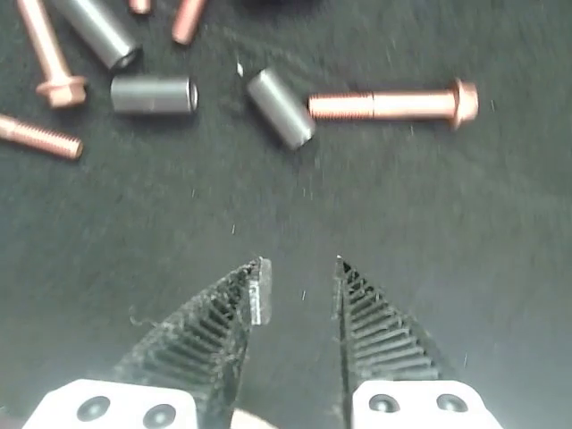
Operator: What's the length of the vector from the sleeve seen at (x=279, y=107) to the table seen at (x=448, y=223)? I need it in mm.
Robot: About 107 millimetres
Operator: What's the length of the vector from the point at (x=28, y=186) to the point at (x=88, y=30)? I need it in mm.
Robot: About 88 millimetres
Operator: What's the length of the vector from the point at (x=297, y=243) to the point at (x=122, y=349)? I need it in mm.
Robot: About 119 millimetres
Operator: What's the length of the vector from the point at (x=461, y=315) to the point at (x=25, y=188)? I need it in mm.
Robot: About 243 millimetres
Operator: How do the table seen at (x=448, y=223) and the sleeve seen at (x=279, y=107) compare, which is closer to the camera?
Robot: The sleeve
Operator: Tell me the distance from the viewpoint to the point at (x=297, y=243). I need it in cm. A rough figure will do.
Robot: About 22 centimetres
